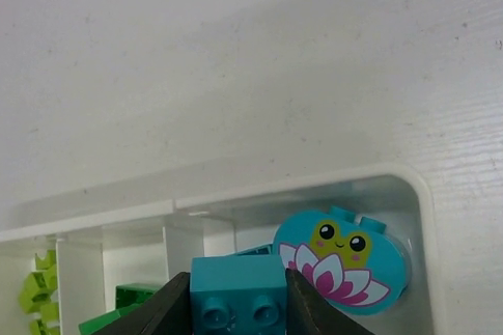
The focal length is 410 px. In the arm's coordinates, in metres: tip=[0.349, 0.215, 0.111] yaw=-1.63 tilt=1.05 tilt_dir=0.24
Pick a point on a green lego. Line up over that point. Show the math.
Green lego: at (135, 294)
Going straight down, the gripper lands at: (239, 279)
Offset right in the image ≈ -0.105 m
Offset up in the image ≈ -0.011 m
Image right, in the arm's axes = (cos(yaw), sin(yaw)) = (cos(-1.63), sin(-1.63)) = (-0.059, -0.998)
Image up, in the arm's axes = (-sin(yaw), cos(yaw)) = (0.998, -0.059)
Move = offset right × image right + offset up × image up = -0.105 × (-0.059, -0.998) + (-0.011) × (0.998, -0.059) = (-0.005, 0.105) m
Target = tip + move = (0.349, 0.215) + (-0.005, 0.105) = (0.344, 0.320) m
Length of the move = √((-0.005)² + 0.105²) = 0.105 m
Lined up already (within 0.02 m)? 0.105 ≥ 0.02, so no
